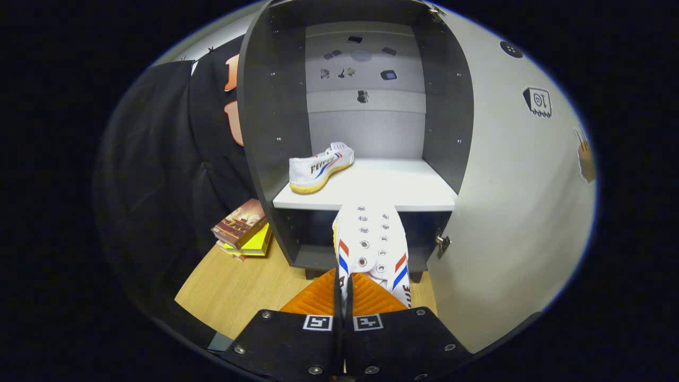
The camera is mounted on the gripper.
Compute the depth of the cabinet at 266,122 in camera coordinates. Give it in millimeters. 251
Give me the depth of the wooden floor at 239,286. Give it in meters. 0.402
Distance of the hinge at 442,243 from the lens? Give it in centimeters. 28.8
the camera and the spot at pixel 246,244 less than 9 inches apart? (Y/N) N
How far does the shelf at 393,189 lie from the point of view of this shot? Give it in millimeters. 321
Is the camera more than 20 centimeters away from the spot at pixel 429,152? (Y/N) Y
